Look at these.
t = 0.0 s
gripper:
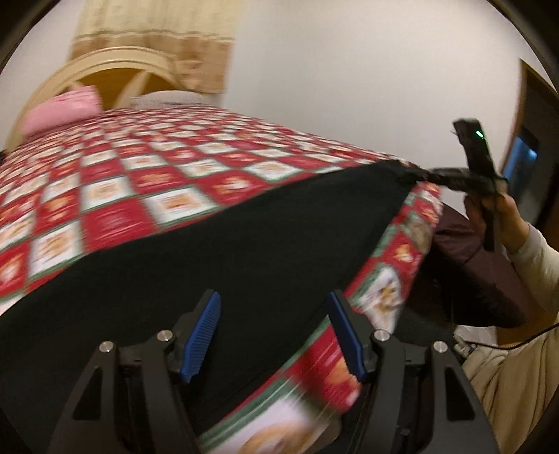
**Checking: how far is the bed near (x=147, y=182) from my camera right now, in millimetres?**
around 294 mm

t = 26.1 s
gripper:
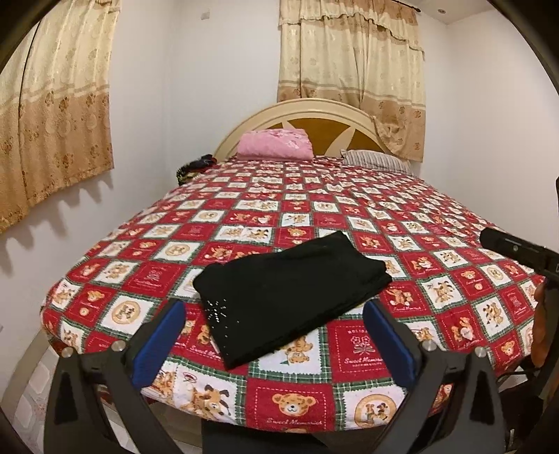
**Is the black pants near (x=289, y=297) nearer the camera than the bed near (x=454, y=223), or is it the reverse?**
the black pants

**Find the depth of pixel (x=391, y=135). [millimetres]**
around 1590 mm

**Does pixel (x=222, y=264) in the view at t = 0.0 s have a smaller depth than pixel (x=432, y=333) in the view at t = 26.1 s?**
yes

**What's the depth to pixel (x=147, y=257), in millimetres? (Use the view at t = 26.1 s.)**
around 394 mm

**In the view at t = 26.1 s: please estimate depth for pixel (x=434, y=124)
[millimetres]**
around 1463 mm

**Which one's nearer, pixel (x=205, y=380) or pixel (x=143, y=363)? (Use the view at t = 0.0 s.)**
pixel (x=143, y=363)

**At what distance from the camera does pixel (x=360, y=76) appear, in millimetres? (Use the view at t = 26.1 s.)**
around 1422 mm

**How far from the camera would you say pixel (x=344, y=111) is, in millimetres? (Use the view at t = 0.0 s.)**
around 1420 mm

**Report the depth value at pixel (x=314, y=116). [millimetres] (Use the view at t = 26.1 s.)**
around 1633 mm

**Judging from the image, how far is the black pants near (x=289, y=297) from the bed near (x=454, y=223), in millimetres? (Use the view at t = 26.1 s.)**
around 748 mm

